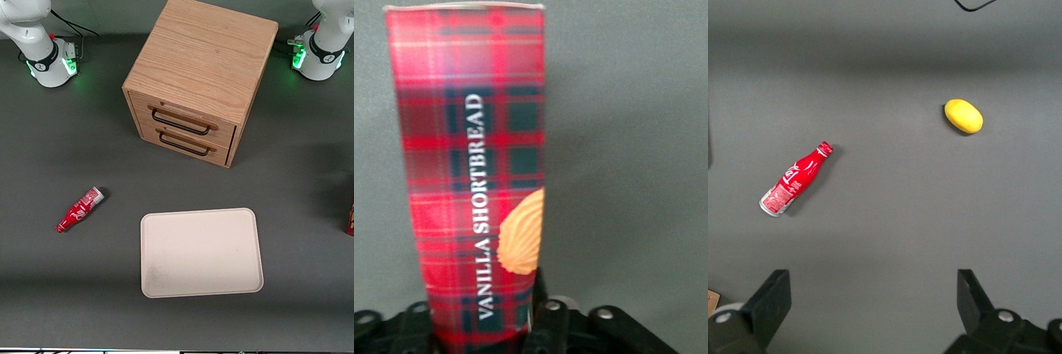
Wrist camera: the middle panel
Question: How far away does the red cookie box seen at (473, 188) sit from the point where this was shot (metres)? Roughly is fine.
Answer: 0.08 metres.

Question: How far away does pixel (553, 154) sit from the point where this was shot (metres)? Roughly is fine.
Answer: 0.19 metres.

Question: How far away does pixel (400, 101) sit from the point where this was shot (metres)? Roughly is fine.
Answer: 0.07 metres.

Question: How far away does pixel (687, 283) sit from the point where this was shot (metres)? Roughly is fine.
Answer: 0.23 metres.

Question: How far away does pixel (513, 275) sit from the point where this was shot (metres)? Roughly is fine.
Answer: 0.09 metres.

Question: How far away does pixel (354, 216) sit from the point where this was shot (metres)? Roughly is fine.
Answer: 0.18 metres.

